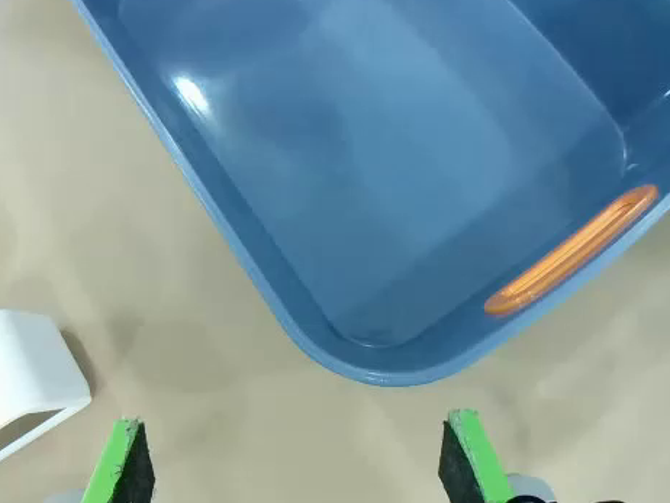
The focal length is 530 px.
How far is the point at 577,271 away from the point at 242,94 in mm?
186

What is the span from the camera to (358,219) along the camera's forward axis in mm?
246

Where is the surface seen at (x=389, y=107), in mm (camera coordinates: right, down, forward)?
(28, -72, 256)

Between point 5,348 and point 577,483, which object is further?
point 577,483

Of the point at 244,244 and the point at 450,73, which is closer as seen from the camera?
the point at 244,244

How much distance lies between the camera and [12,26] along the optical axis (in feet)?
0.940

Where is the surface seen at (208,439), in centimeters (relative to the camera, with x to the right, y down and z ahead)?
(-6.0, 9.0, 23.6)

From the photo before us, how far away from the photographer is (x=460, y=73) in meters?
0.258

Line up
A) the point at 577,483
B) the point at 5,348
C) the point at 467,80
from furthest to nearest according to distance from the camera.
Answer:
the point at 467,80 → the point at 577,483 → the point at 5,348

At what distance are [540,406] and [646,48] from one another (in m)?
0.175

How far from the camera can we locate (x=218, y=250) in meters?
0.252

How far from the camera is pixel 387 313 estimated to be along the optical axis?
0.237 m

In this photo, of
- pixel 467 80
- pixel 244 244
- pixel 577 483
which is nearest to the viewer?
pixel 244 244

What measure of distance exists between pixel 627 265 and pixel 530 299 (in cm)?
12.2

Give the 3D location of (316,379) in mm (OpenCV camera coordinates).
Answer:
(-8, 59, 240)

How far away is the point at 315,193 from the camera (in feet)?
0.818

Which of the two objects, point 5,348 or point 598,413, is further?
point 598,413

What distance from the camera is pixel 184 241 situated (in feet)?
0.832

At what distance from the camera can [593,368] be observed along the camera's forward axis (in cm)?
23.5

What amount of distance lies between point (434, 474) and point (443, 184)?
0.451 ft

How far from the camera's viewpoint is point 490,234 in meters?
0.242

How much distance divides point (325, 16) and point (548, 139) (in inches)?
5.27

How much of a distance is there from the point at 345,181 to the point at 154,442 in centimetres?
15.9
